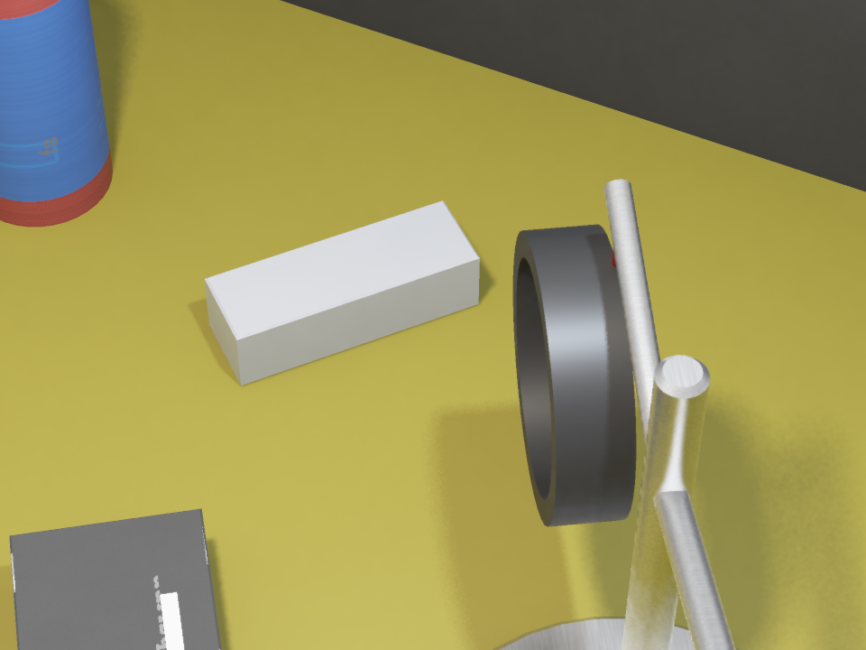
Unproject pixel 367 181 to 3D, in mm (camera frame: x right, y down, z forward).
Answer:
(-27, -59, 962)

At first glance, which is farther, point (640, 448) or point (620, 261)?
point (640, 448)

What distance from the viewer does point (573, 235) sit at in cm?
71.3

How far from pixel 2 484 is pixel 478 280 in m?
0.197

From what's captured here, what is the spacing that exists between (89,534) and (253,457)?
0.081 meters

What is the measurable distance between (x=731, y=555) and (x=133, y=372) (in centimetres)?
23.8

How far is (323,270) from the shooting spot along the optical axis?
0.891 meters

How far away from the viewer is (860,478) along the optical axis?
863mm

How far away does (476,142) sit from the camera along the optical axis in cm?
97.7

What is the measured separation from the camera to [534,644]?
2.624ft

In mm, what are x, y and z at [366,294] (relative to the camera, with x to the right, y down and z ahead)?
(-25, -11, 884)

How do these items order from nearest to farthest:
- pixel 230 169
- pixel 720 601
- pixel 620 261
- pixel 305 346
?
pixel 720 601 < pixel 620 261 < pixel 305 346 < pixel 230 169

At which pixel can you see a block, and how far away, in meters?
[342,292], 0.884 meters

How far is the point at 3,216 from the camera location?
3.096 ft

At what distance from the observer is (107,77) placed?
3.286ft

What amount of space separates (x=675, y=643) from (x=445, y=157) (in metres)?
0.259

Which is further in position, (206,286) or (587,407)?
(206,286)

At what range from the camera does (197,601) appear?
79.4 centimetres
